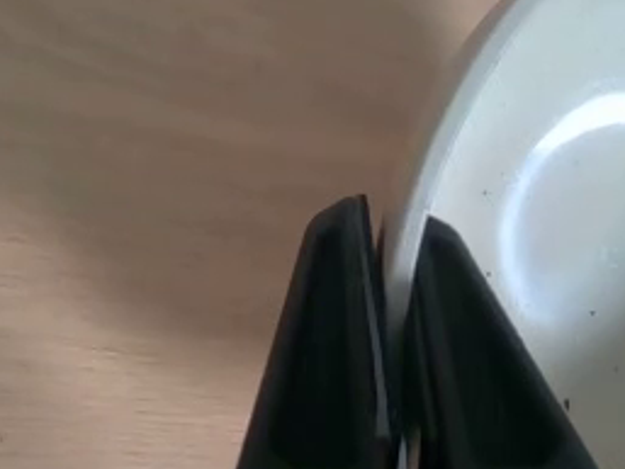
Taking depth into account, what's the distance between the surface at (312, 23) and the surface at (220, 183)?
Roughly 5.9 cm in a straight line.
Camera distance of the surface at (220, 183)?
19.3 cm, roughly.
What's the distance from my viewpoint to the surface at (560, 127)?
About 14.9 cm from the camera.
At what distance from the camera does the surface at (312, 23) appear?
About 22.1 cm from the camera.
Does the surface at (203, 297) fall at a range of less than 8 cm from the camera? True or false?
false
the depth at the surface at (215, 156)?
About 19.4 cm.
